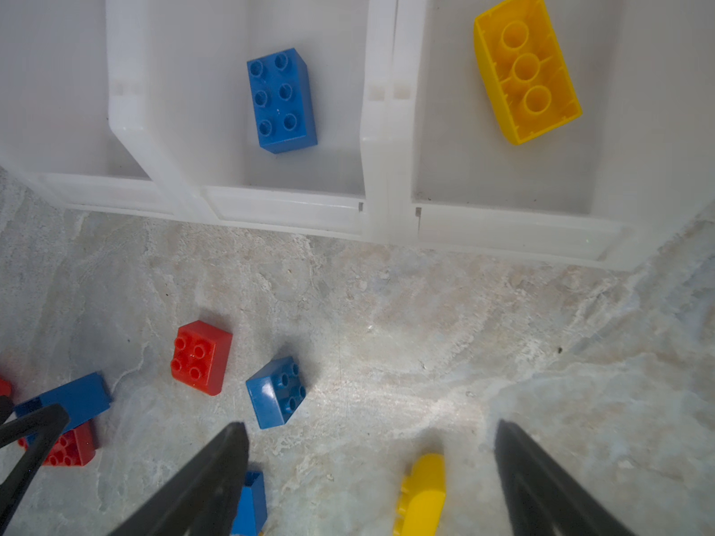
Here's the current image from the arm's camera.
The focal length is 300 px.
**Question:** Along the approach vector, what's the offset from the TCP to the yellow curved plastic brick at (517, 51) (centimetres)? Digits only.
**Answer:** 11.9

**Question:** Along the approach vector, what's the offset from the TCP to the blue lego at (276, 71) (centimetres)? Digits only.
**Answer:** 14.7

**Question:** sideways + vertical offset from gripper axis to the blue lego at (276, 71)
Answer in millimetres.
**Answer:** left: 55, up: 105

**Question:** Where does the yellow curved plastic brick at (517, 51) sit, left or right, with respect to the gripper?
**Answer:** right

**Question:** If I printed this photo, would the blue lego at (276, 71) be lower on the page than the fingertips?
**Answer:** no

